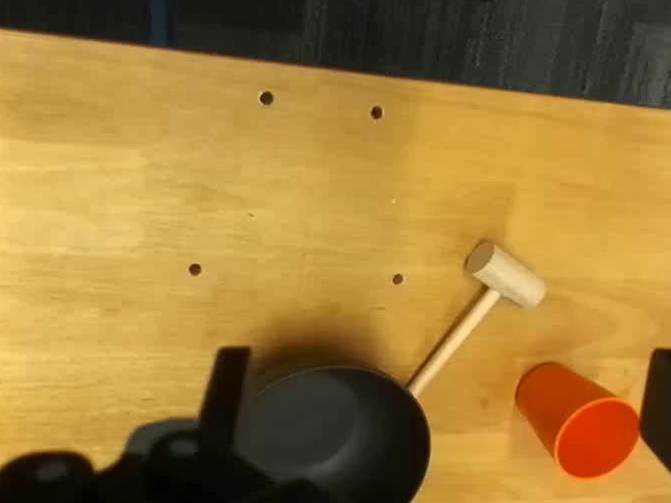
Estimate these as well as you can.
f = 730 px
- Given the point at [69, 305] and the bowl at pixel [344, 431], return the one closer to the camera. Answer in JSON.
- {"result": "point at [69, 305]"}
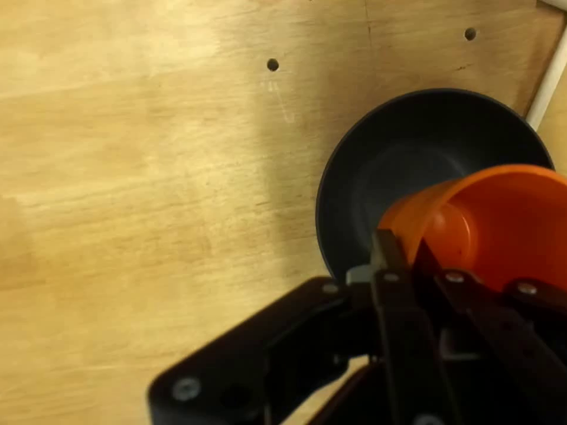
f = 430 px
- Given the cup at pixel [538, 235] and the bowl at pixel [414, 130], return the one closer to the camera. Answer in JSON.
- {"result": "cup"}
